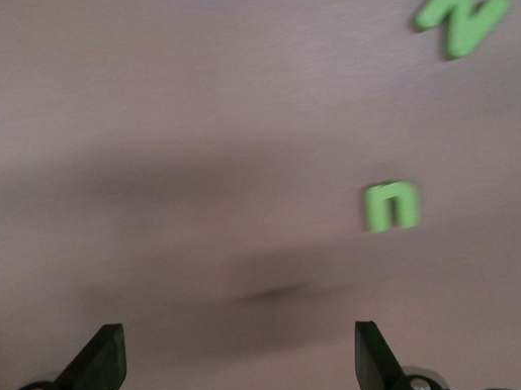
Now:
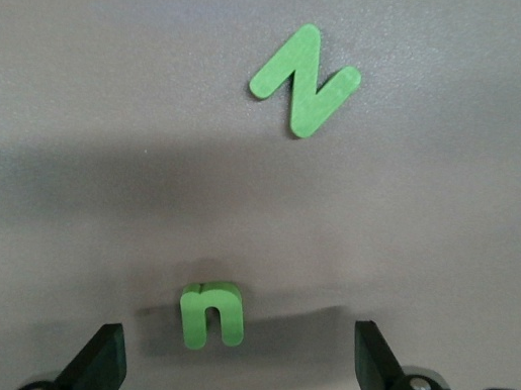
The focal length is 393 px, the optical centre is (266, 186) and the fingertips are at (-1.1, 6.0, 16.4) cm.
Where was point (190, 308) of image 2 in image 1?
[377, 199]
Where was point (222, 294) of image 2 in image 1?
[402, 186]
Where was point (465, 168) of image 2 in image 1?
out of view
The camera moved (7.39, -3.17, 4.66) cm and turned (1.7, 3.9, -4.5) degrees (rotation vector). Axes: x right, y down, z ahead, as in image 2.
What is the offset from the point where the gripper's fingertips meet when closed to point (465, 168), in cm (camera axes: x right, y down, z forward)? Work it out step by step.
In image 1: out of view, so can't triangulate
Estimated depth ≈ 15.3 cm
Right of the camera = (x - centre x) * depth / focal length = (465 - 266) * 15.3 / 393 = 7.7 cm
Down from the camera = (y - centre y) * depth / focal length = (168 - 186) * 15.3 / 393 = -0.7 cm
Offset = (right, down, depth) - fingertips = (7.7, -0.7, 15.3) - (-1.1, 6.0, 16.4) = (8.8, -6.7, -1.1) cm
Between the fingers? no
